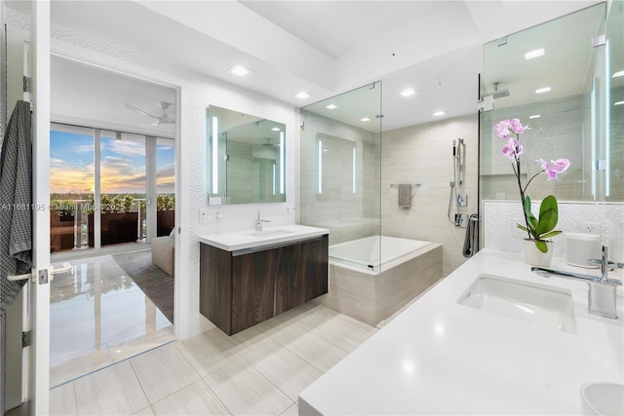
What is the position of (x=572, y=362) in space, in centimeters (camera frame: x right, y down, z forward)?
(64, 38, 64)

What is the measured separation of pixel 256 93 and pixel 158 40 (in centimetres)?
105

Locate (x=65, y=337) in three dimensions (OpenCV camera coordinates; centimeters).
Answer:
(-211, 111, 223)

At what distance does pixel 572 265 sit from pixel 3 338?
3.22 m

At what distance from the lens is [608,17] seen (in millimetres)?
1274

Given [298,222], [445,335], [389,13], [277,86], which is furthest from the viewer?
[298,222]

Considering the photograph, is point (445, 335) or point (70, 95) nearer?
point (445, 335)

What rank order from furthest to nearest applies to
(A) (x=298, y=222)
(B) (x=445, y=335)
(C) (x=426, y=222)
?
(C) (x=426, y=222) → (A) (x=298, y=222) → (B) (x=445, y=335)

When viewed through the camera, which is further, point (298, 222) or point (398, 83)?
point (298, 222)

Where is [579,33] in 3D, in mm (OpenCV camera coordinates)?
(1711, -1116, 1657)

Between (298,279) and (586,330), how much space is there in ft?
6.39

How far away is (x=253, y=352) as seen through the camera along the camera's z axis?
210 cm

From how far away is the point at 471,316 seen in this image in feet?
2.81

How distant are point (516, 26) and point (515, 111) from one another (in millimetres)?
545

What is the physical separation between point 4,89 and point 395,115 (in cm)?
372

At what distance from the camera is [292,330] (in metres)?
2.41

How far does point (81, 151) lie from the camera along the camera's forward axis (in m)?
4.91

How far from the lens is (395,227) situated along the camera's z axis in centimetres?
440

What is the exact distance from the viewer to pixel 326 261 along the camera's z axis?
278cm

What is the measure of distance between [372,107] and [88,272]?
477cm

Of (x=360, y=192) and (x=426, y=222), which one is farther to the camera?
(x=426, y=222)

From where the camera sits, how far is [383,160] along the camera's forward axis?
4.57 meters

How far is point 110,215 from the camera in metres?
5.30
